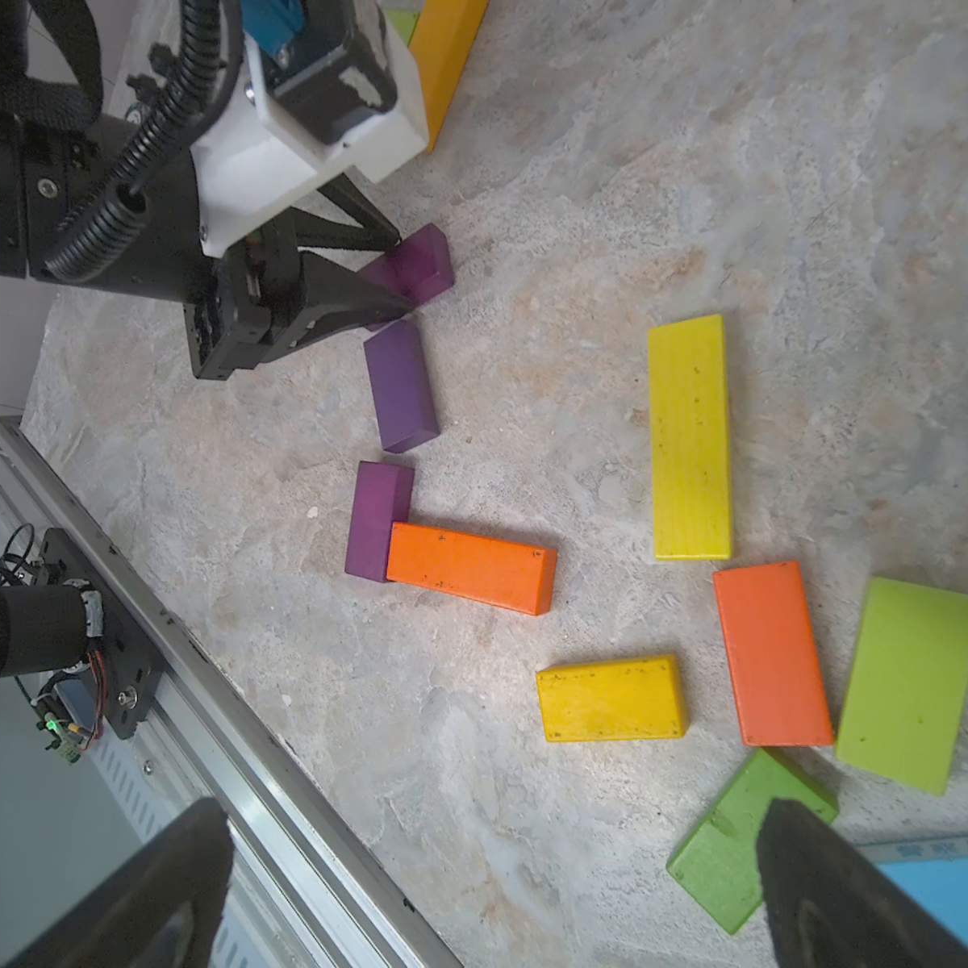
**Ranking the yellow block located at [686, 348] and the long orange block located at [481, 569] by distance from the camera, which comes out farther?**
the long orange block

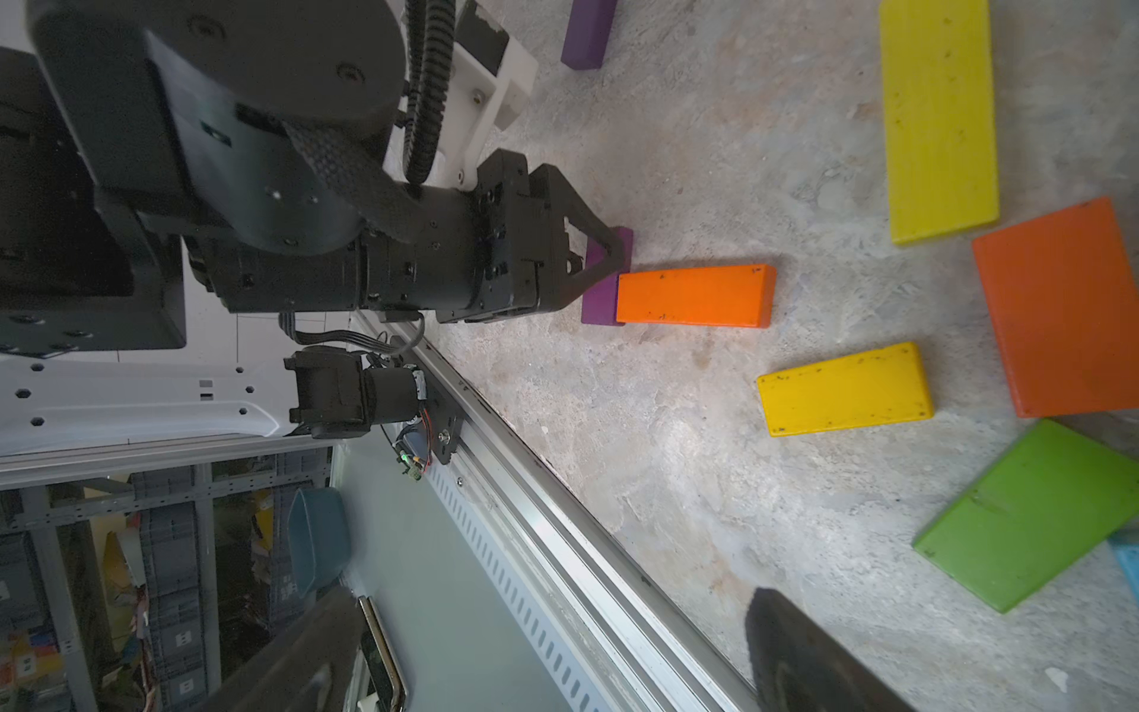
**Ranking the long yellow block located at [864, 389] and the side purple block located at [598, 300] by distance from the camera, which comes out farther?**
the side purple block

